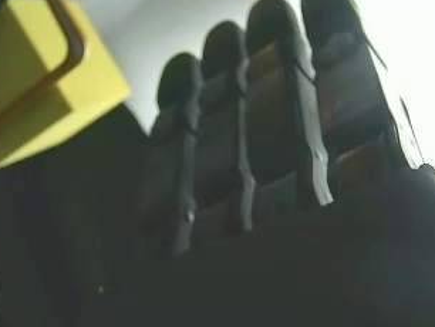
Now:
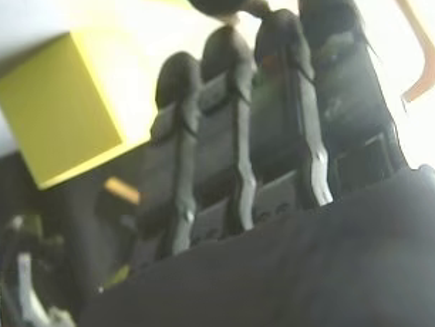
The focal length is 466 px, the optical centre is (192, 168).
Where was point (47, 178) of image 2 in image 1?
[0, 159]
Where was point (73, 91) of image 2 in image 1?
[14, 64]
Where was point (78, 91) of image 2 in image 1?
[20, 63]
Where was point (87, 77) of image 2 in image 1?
[27, 47]
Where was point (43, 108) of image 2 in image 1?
out of view
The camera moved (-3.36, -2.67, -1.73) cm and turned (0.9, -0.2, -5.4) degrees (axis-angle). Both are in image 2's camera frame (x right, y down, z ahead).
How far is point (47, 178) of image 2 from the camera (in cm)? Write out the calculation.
In image 1: (0, 159)
Lens distortion: small
Corrected for the turn = (0, 159) rotated by (-0.9, 0.2, 5.4) degrees = (3, 148)
Shift in x = 3 - 47 = -44 px
Pixels from centre = 3 - 192 = -189 px
Depth = (focal length · move right - pixels from centre · move ahead) / shift = (466 · (-3.36) - (-189) · (-1.73)) / (-44) = (-1565.76 - 326.97) / (-44) = -1892.73 / (-44) = 43.0 cm
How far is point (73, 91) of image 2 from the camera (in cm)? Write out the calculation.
In image 1: (14, 64)
Lens distortion: small
Corrected for the turn = (14, 64) rotated by (-0.9, 0.2, 5.4) degrees = (27, 56)
Shift in x = 27 - 73 = -46 px
Pixels from centre = 27 - 192 = -165 px
Depth = (focal length · move right - pixels from centre · move ahead) / shift = (466 · (-3.36) - (-165) · (-1.73)) / (-46) = (-1565.76 - 285.45) / (-46) = -1851.21 / (-46) = 40.2 cm
